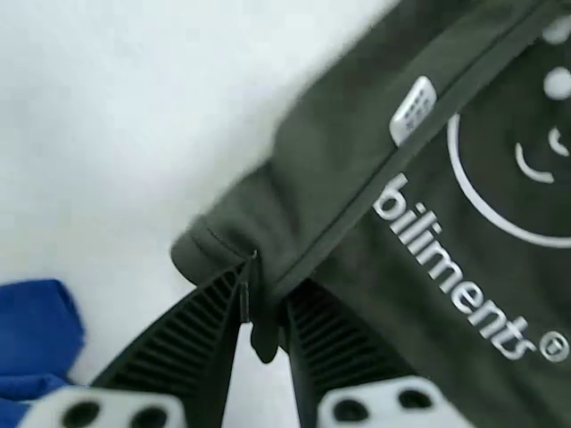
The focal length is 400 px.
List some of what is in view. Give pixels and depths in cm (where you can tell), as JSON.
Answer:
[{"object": "white label", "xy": [410, 109]}, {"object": "blue shirt", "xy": [31, 342], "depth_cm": 22.2}]

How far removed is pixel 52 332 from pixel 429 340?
7.80 inches

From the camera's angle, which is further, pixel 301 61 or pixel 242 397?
pixel 242 397

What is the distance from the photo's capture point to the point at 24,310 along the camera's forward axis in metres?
0.219

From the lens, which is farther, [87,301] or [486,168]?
[87,301]

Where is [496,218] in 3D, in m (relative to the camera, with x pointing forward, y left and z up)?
(0.177, -0.092, -0.002)

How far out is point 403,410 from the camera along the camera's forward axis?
72 millimetres

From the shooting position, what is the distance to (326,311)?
4.16 inches

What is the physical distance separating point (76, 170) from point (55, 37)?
64 millimetres

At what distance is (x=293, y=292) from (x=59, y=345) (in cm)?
17.2

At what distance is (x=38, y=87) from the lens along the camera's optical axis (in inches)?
7.79

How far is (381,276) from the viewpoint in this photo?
0.611 feet

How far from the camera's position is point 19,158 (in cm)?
20.6

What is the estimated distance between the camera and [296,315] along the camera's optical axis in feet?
0.349

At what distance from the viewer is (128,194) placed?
202mm

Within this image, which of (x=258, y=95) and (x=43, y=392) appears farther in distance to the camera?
(x=43, y=392)

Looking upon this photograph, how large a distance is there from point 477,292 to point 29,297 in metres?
0.227

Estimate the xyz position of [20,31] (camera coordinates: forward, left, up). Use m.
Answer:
(0.194, 0.128, 0.088)
